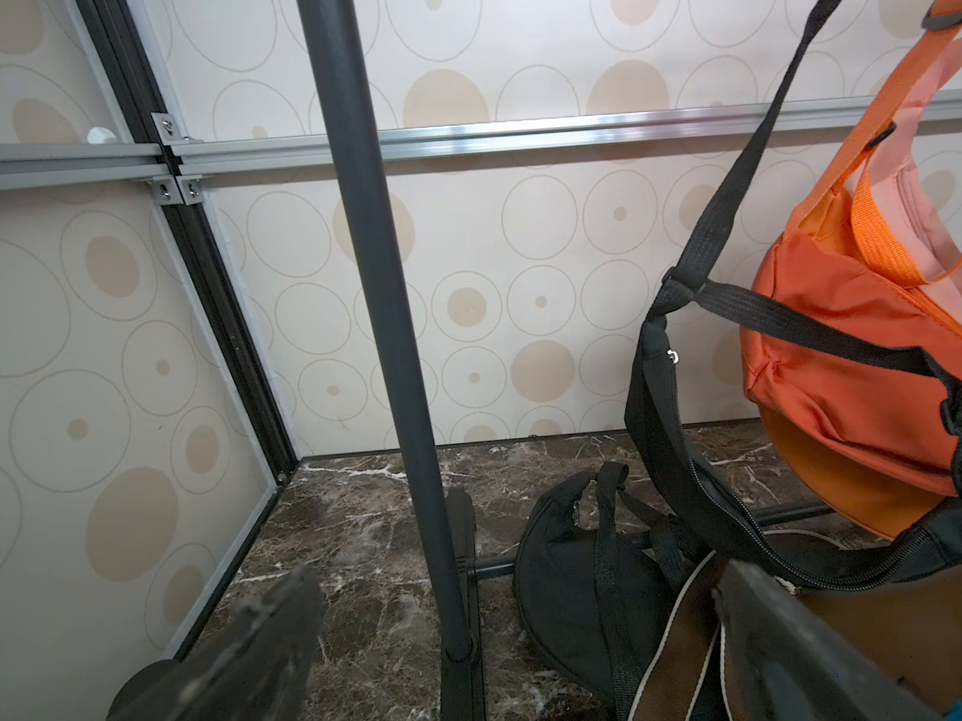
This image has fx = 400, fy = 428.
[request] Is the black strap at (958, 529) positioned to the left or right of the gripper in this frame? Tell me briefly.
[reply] Right, as far as I can tell.
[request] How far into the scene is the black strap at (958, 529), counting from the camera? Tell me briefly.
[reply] Close to 9.5 in.
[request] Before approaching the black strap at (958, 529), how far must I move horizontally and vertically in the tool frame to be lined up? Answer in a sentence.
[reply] Shift 10.3 in right and 4.2 in down.
